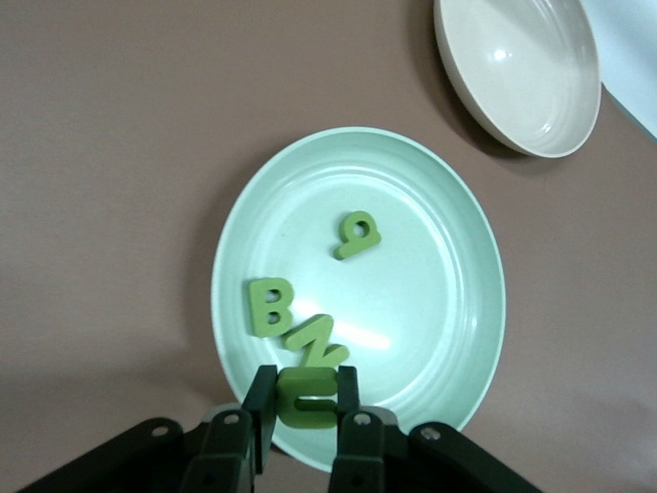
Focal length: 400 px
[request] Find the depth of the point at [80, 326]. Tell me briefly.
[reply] 18.2 cm.
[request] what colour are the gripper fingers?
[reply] The gripper fingers are black.
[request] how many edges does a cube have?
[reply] 12 edges
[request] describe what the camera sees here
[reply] A black gripper is at a green letter on a pale green plate with other green letters on it, and a white bowl sits nearby on a brownish surface.
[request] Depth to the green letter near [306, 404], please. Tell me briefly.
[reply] 15.4 cm, roughly.
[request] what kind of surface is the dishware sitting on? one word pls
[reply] Table
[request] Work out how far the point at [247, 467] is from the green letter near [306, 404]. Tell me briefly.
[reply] My estimate is 5.3 cm.
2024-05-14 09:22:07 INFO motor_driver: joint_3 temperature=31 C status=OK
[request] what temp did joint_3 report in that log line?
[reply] Joint_3 reported 31 C.
